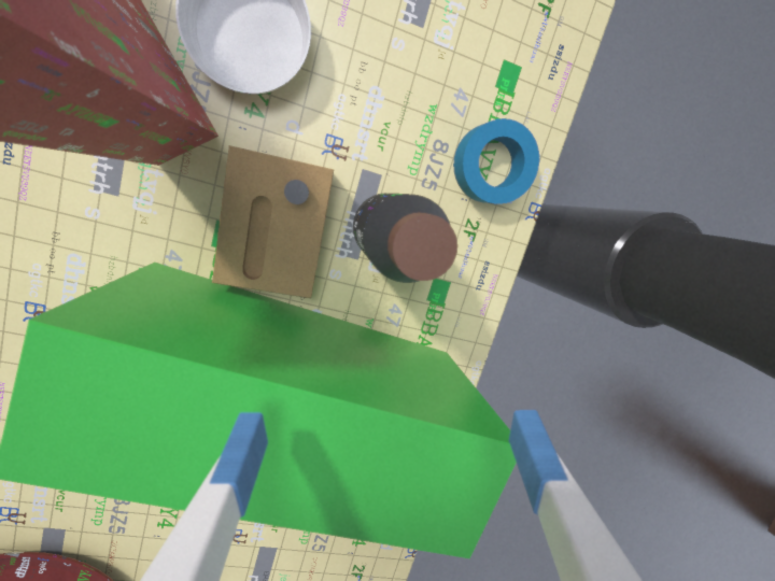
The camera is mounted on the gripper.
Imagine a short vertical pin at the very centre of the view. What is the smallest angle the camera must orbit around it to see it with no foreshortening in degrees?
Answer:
73
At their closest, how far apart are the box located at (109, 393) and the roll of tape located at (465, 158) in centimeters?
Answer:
11
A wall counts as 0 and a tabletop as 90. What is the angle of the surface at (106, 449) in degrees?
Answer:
90
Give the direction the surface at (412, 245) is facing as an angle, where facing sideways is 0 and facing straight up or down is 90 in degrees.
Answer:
90
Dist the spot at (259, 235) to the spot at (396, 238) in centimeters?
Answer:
11
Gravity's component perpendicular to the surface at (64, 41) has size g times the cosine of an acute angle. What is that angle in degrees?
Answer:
90
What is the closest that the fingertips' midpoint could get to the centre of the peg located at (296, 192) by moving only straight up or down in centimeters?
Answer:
9
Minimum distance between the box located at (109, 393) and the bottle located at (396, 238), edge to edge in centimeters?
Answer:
5
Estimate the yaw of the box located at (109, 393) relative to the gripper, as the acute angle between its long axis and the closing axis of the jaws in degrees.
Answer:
22
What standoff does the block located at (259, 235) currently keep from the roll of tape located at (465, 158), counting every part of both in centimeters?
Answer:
8
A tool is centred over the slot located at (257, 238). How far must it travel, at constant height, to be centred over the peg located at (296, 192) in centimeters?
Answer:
4
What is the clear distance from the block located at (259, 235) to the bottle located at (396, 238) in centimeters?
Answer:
2
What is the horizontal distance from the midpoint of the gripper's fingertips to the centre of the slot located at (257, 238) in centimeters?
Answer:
8
